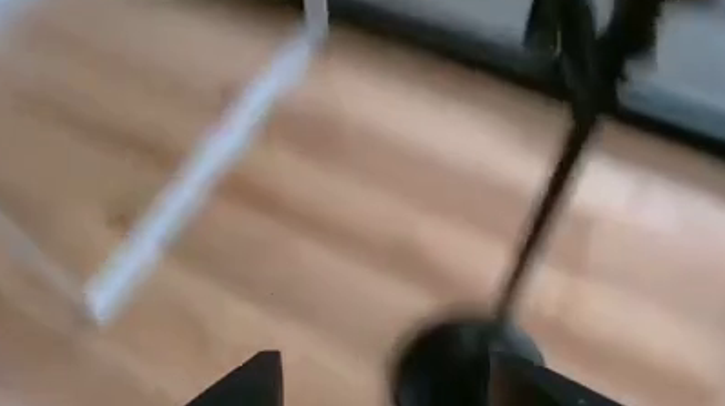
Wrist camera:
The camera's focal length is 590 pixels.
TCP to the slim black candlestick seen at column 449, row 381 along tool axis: 13.3 cm
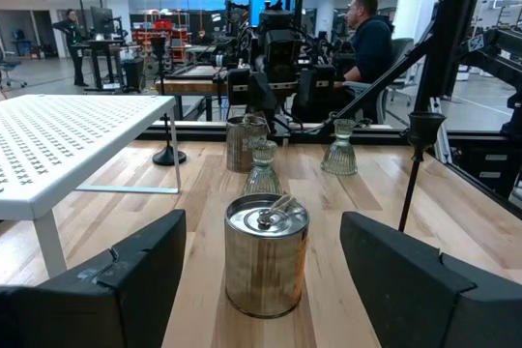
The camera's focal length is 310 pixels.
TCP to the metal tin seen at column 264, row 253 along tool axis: 12.7 cm
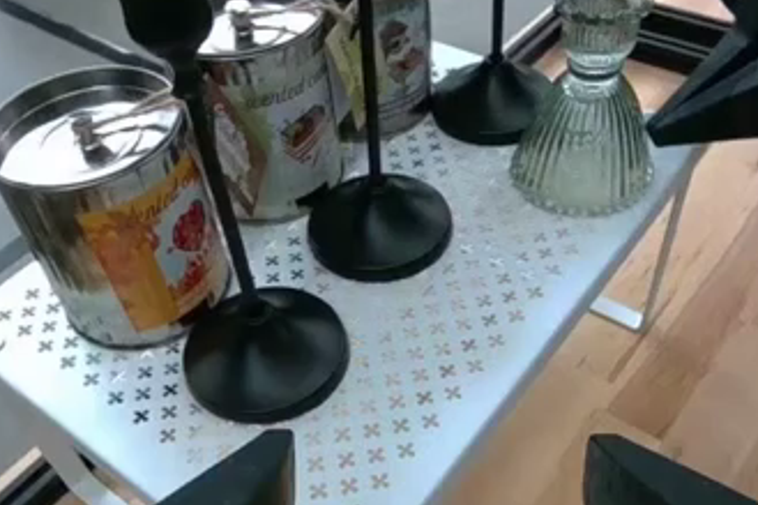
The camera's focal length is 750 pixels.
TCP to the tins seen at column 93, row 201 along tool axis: 17.1 cm
